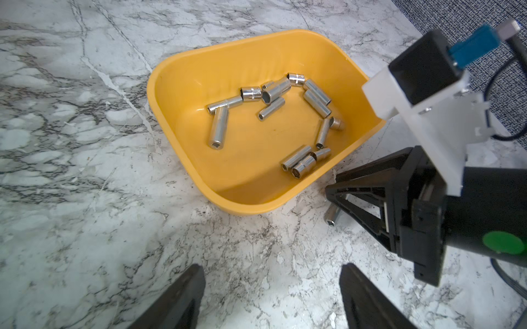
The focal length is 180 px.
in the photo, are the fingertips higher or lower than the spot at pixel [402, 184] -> In the photo, the fingertips appear lower than the spot at pixel [402, 184].
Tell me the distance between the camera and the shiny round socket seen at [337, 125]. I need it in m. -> The camera's distance to the shiny round socket seen at [337, 125] comes out to 0.255 m.
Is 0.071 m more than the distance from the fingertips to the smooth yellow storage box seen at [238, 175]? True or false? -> False
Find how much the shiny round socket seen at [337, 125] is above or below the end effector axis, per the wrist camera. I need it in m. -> Looking through the wrist camera, the vertical separation between the gripper's forward line and the shiny round socket seen at [337, 125] is 0.021 m up.
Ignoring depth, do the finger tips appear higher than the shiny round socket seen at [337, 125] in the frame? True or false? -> False.
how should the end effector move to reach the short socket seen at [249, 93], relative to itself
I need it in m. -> Along the gripper's own axes, the short socket seen at [249, 93] is offset from the fingertips by 0.024 m to the left, 0.061 m up and 0.184 m forward.
